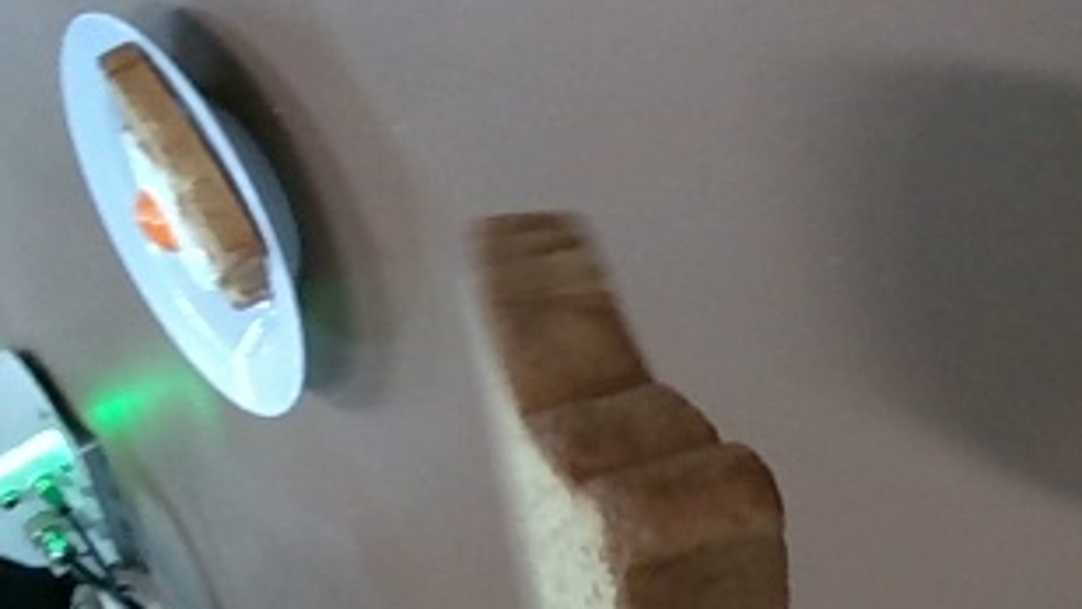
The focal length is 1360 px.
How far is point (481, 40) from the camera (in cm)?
47.6
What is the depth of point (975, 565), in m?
0.408
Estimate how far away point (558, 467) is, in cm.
15.6
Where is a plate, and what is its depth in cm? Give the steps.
Position in the image: (243, 355)
Opposite edges: (95, 15), (289, 403)
Size in pixels = √((289 - 95)² + (403 - 15)²) = 434 px
Physical size ≈ 20.7 cm
Distance = focal length × physical size / size in pixels = 1360 × 20.7 / 434 = 64.9 cm
